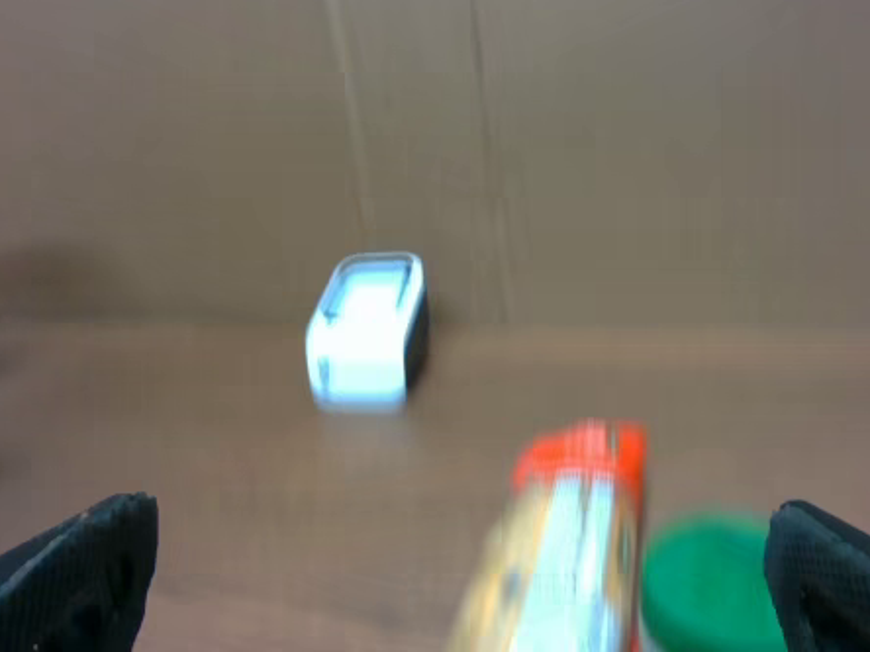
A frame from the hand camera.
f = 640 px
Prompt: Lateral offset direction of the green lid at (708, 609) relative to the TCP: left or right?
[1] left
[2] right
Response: [2] right

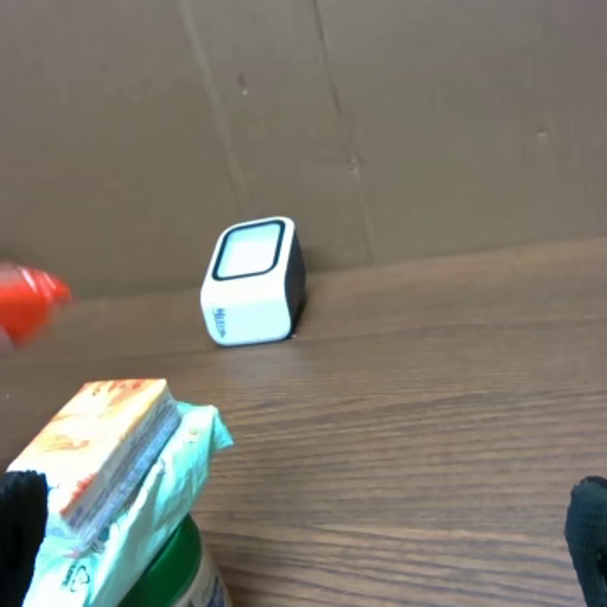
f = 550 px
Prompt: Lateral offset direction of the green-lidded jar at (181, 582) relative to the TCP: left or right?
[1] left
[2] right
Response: [1] left

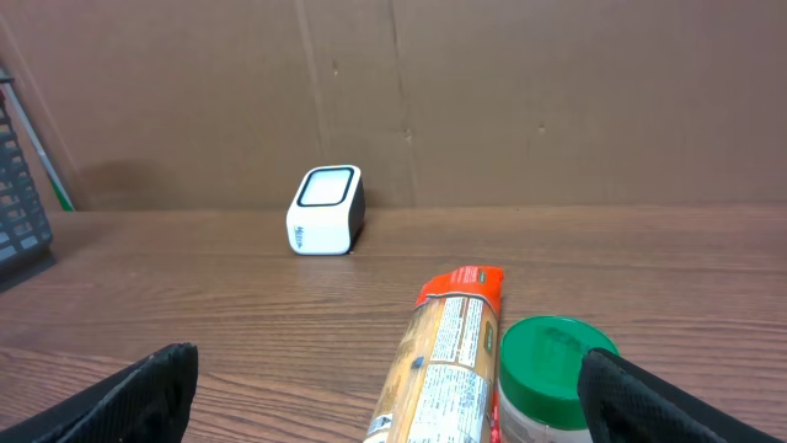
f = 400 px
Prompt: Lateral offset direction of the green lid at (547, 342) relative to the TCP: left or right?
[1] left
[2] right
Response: [2] right

